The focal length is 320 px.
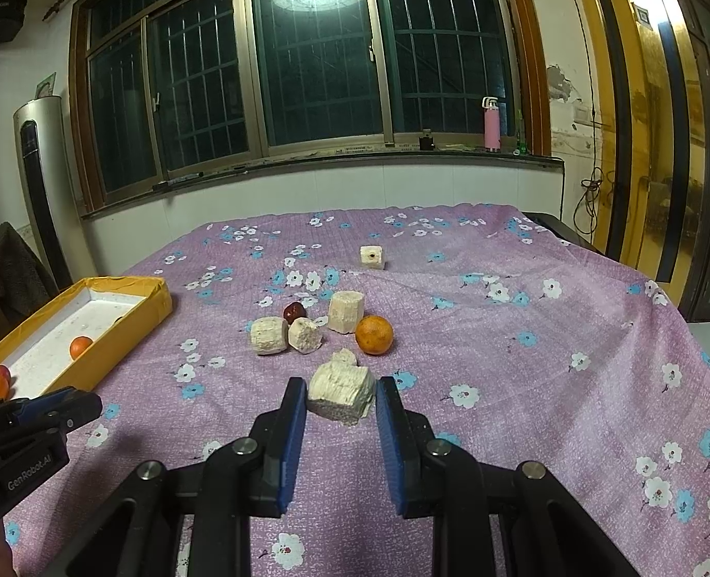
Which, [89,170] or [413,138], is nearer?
[413,138]

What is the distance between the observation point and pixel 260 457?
0.071 meters

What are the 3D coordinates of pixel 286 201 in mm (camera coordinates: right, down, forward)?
(-301, -387, 1348)

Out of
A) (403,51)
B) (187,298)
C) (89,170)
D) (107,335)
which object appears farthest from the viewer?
(89,170)

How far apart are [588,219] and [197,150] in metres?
2.007

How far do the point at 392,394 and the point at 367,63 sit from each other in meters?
1.472

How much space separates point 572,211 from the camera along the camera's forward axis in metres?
1.150

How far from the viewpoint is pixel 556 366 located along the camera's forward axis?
8.43 inches

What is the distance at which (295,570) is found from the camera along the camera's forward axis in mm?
105

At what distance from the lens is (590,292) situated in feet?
0.882

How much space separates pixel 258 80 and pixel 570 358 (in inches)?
61.28

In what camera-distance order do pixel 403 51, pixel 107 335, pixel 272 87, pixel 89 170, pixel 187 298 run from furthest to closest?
pixel 89 170, pixel 272 87, pixel 403 51, pixel 187 298, pixel 107 335

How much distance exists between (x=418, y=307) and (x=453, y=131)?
130.6 centimetres

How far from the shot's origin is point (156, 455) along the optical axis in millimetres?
166

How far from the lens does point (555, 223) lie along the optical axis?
21.76 inches

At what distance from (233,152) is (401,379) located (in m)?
1.620

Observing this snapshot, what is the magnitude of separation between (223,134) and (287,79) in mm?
458

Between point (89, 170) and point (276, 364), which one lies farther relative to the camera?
point (89, 170)

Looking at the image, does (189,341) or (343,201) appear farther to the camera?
(343,201)

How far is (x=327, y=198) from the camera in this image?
132.2cm

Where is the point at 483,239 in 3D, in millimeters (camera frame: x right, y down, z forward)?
(194, -75, 451)

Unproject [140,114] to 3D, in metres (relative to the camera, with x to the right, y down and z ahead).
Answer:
(-1.255, -1.071, 1.367)

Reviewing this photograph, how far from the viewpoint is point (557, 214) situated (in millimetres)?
1172
